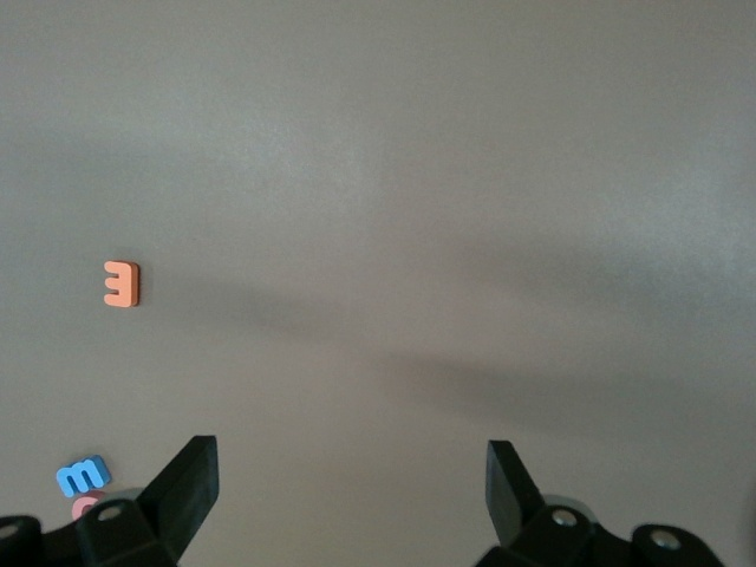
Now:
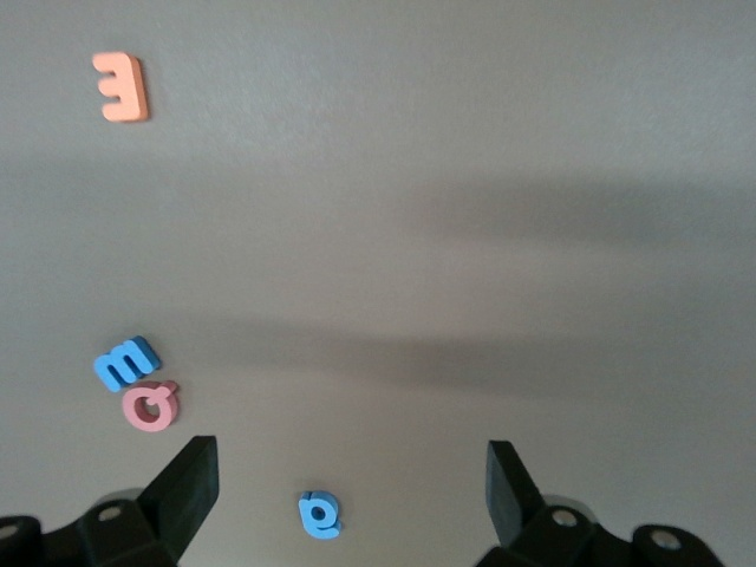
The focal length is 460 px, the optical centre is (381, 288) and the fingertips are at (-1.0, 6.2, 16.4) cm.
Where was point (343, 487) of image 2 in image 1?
out of view
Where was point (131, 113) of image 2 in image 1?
[125, 301]
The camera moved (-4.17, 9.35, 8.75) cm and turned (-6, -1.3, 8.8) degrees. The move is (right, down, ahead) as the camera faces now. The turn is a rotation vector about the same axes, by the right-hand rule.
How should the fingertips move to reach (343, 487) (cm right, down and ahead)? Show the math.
Same point in image 1: out of view, so can't triangulate
Estimated depth ≈ 29.8 cm
Right of the camera = (x - centre x) · depth / focal length = (343 - 381) · 29.8 / 460 = -2.5 cm
Down from the camera = (y - centre y) · depth / focal length = (487 - 288) · 29.8 / 460 = 12.9 cm
From the fingertips = (right, down, depth) - fingertips = (-2.5, 12.9, 29.8) - (-1.0, 6.2, 16.4) = (-1.5, 6.7, 13.4) cm
Between the fingers? no
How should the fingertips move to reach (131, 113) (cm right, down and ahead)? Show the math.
Same point in image 1: (125, 301)
Lens distortion: small
Corrected for the turn = (125, 301) rotated by (6, 1.3, -8.8) degrees = (140, 291)
Shift in y = 291 - 113 = 178 px
Pixels from centre = 291 - 288 = 3 px
Depth = (focal length · move down - pixels from centre · move ahead) / shift = (460 · 9.35 - 3 · 8.75) / 178 = (4301 - 26.25) / 178 = 4274.75 / 178 = 24.0 cm
Right of the camera ≈ -13.2 cm
Down from the camera ≈ -9.2 cm
From the fingertips = (right, down, depth) - fingertips = (-13.2, -9.2, 24.0) - (-1.0, 6.2, 16.4) = (-12.2, -15.4, 7.6) cm
Between the fingers? no
